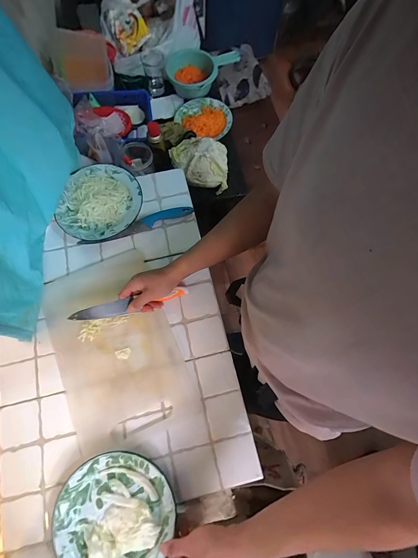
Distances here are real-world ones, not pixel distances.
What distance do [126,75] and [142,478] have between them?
1.24 m

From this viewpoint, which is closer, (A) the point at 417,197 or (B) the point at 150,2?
(A) the point at 417,197

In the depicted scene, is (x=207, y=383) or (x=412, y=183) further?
(x=207, y=383)

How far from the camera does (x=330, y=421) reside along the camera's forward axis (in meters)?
0.42

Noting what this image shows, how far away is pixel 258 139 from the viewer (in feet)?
4.58

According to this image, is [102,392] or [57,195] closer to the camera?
[102,392]

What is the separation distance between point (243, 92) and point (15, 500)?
174.9cm

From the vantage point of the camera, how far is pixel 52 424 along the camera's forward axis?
55.2cm

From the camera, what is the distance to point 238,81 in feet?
4.63

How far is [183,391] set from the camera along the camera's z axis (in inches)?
22.69

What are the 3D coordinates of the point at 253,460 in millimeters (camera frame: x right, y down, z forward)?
(88, 357, 538)

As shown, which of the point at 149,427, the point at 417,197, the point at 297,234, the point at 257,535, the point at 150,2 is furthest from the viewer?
the point at 150,2

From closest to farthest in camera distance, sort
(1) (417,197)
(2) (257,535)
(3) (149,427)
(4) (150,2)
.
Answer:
(1) (417,197)
(2) (257,535)
(3) (149,427)
(4) (150,2)

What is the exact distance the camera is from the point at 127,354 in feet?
1.93

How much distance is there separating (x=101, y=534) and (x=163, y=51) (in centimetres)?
139.0

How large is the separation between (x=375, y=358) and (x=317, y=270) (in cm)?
9.6

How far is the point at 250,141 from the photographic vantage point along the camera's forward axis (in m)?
1.39

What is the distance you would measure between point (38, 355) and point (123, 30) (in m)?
1.18

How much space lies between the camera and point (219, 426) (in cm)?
55.6

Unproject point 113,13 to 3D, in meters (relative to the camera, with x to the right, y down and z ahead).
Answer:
(-0.364, -1.012, 1.042)

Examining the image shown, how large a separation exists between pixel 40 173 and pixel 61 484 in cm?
65.1

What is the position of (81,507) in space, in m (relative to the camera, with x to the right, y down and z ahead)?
(-0.237, 0.422, 0.506)

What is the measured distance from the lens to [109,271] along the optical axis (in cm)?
65.0
